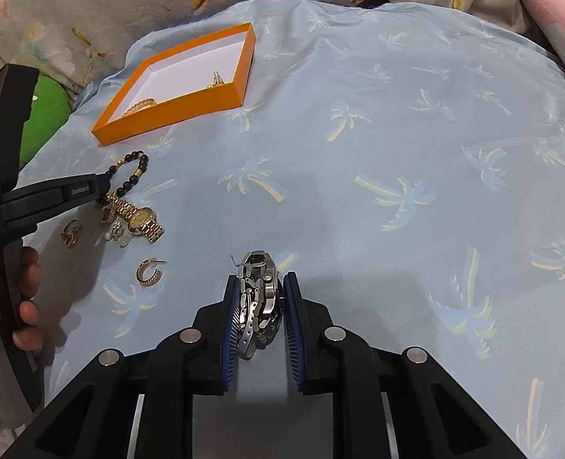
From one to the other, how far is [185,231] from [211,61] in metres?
0.314

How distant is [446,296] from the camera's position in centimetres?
10.8

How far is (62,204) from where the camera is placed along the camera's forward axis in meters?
0.112

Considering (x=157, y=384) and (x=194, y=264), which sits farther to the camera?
(x=194, y=264)

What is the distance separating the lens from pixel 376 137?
0.184m

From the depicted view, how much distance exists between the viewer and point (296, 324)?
0.278 ft

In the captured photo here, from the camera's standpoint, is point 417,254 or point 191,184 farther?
point 191,184

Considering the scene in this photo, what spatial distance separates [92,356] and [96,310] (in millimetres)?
33

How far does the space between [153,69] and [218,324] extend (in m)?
0.485

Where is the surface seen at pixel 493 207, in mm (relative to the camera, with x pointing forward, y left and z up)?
(128, -131, 12)

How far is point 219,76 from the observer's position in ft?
0.999

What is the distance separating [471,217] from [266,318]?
4.93 inches

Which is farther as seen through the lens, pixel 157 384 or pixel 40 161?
pixel 40 161

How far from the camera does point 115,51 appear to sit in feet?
1.365

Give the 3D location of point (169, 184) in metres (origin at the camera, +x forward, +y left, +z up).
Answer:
(0.200, 0.089, 0.035)

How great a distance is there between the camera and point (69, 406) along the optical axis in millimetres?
39

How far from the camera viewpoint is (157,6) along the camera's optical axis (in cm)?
35.3

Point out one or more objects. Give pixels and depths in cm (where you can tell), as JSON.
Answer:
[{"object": "gold watch", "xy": [137, 219], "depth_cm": 17.5}, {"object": "silver watch", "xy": [258, 299], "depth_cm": 10.8}, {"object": "bead bracelet", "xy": [130, 173]}, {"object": "gold hoop earring", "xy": [150, 271]}, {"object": "orange box", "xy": [173, 112], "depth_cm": 25.3}]
